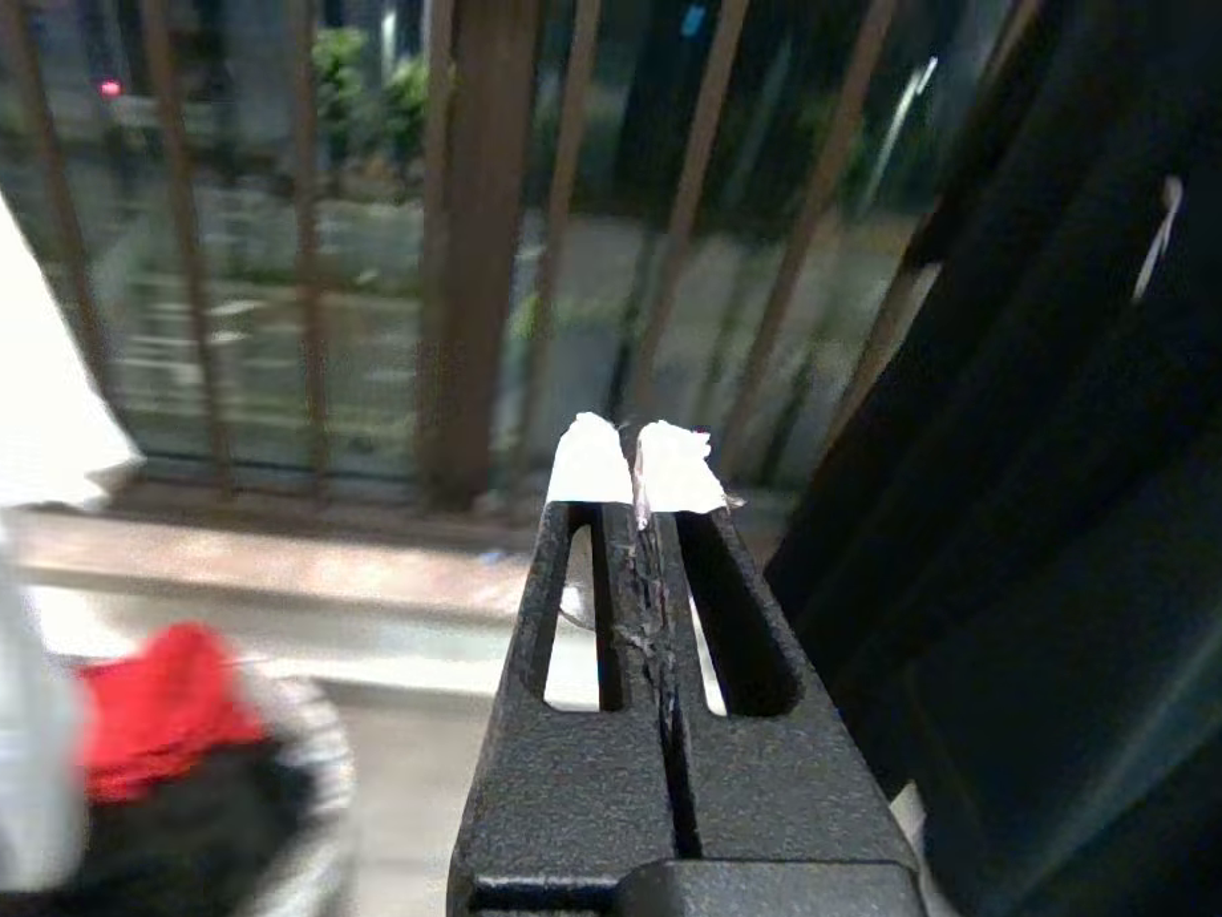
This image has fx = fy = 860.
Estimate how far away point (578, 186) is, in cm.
84.5
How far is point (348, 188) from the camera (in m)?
0.86
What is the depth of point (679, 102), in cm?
78.7
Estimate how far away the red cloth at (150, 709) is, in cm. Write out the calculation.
Actual span ≈ 12.5 cm
Opposite edges: (126, 659), (182, 774)
Span in pixels = √((182 − 126)² + (774 − 659)²) = 128 px
Distance from the camera = focal length × actual span / span in pixels = 860 × 12.5 / 128 = 84.0 cm
